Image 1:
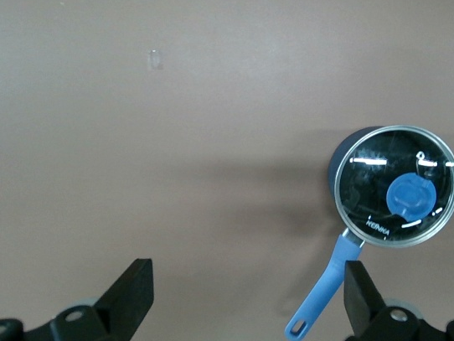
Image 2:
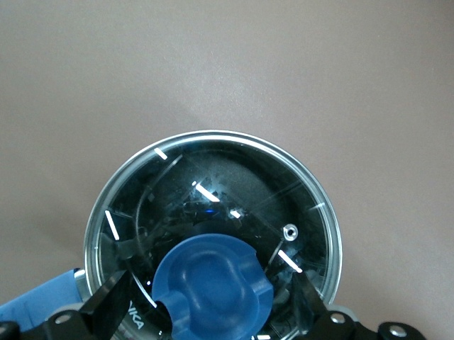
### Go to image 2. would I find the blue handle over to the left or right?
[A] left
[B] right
[A] left

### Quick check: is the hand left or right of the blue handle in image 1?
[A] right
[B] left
[B] left

